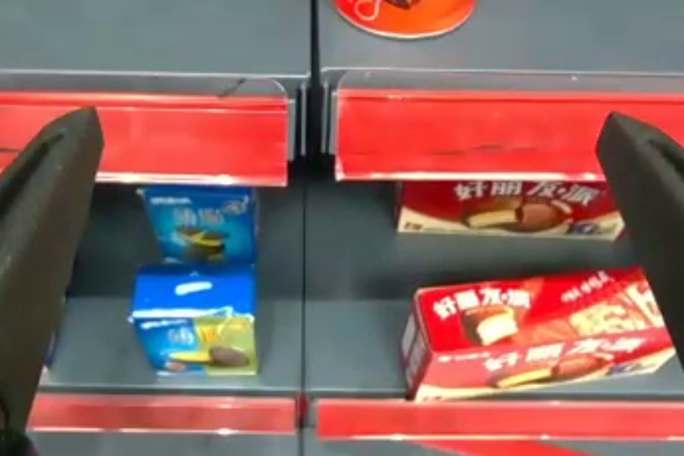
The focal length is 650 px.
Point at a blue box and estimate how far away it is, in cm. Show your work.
Location: (189, 306)
Opposite edges: (131, 320), (254, 320)
Apparent span = 254 − 131 = 123 px
Real span ≈ 9.4 cm
Depth = focal length × real span / apparent span = 650 × 9.4 / 123 = 49.7 cm
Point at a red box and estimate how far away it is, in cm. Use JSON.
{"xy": [512, 336], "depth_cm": 49.9}
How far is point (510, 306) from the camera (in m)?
0.51
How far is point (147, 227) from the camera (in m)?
0.65
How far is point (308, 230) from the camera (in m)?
0.67
